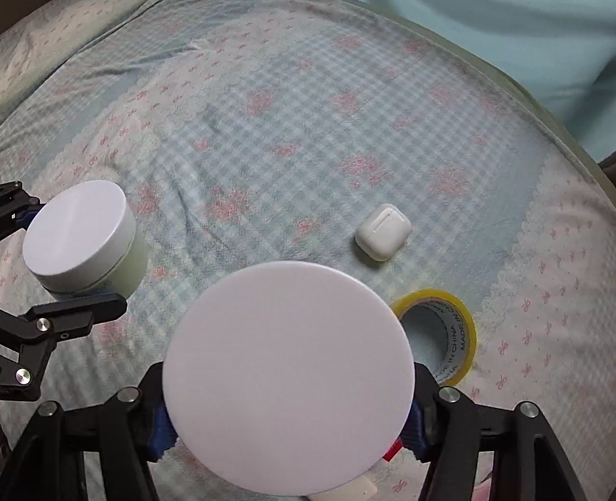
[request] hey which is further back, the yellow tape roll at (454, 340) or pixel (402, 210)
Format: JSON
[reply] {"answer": "pixel (402, 210)"}
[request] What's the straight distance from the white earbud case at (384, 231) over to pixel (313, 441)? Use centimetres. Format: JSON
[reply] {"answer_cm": 22}
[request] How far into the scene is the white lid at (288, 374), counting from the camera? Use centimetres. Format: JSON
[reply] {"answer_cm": 7}
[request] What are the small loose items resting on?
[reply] A patterned floral fabric
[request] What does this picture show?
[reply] Black robotic grippers hold round white-topped objects over a checked, floral fabric with a few small items lying on it.
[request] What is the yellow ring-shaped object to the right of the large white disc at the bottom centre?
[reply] A roll of tape
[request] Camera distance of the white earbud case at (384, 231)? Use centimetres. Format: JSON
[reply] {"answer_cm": 27}
